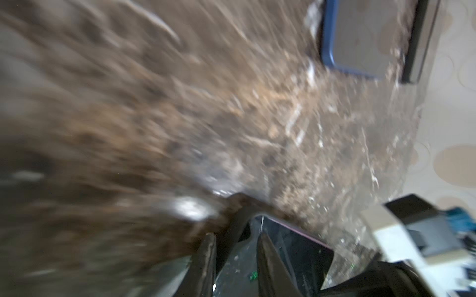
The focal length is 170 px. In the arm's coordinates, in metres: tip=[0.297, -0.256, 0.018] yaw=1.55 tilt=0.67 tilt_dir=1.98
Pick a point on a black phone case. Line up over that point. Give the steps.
Black phone case: at (270, 249)
Going straight down, the gripper lands at: (232, 243)
Gap right in the picture ≈ 0.006 m
Gap up in the picture ≈ 0.009 m, after correcting for the viewing angle (in raw pixels, the point is below the landing spot)
Picture right, in the arm's axes = (cos(yaw), sin(yaw)) = (cos(1.55), sin(1.55)) = (0.021, 1.000)
Picture up, in the arm's axes = (-sin(yaw), cos(yaw)) = (-1.000, 0.021)
Move = gap right * picture right + gap up * picture up = 0.006 * (0.021, 1.000) + 0.009 * (-1.000, 0.021) = (-0.009, 0.006) m
Goal = tip + move = (0.297, -0.256) + (-0.009, 0.006) = (0.288, -0.250) m
Length of the move = sqrt((-0.009)^2 + 0.006^2) = 0.011 m
Lined up before the move (within 0.02 m)? 0.011 < 0.02, so yes
